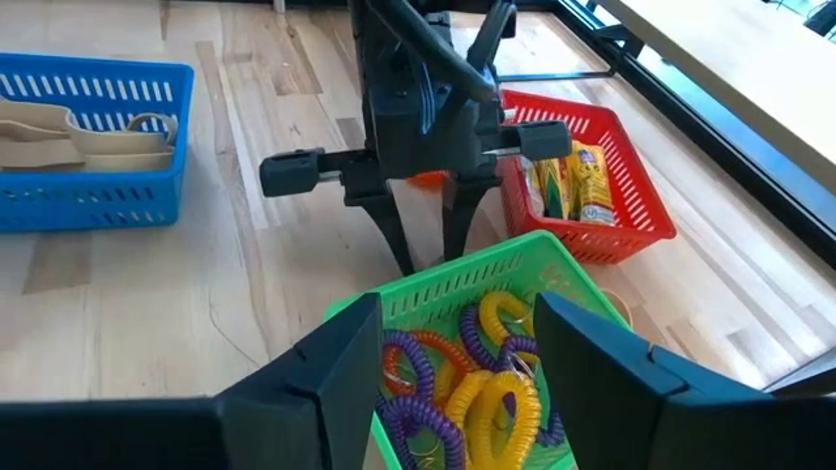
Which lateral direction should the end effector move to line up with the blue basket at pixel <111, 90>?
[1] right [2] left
2
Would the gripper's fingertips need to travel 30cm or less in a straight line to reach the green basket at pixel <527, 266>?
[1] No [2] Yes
2
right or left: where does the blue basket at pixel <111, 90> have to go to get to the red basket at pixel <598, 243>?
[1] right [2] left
1
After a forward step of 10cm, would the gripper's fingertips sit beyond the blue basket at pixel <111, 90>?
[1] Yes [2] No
2
